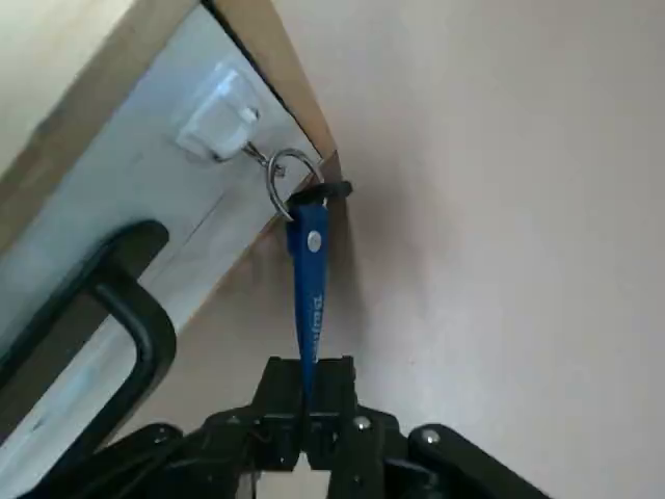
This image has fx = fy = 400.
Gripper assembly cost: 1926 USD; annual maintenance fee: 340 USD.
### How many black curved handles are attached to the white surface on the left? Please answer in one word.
One

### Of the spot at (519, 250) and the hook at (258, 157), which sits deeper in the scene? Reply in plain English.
The more distant is the spot at (519, 250).

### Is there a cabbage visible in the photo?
No, there is not.

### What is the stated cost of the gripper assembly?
1926 USD

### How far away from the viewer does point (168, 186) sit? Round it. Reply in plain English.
Its depth is about 12cm.

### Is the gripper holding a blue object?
Yes, the gripper is holding a blue object.

